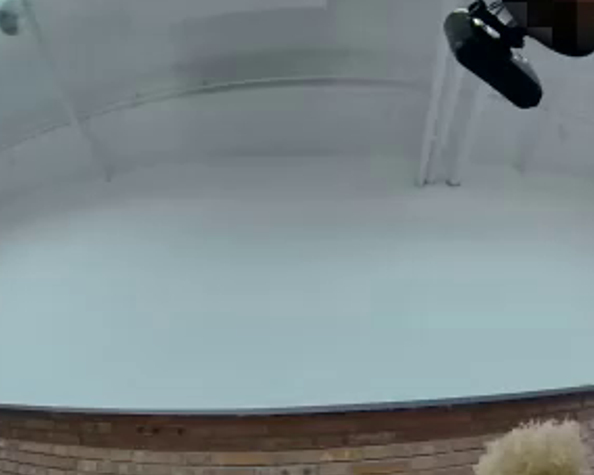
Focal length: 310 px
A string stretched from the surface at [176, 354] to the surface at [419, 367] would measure 104.6 cm.
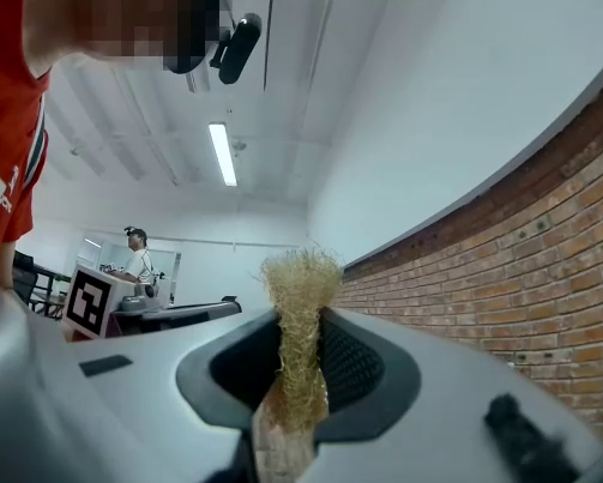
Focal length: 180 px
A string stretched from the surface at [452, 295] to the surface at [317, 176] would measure 278.4 cm.
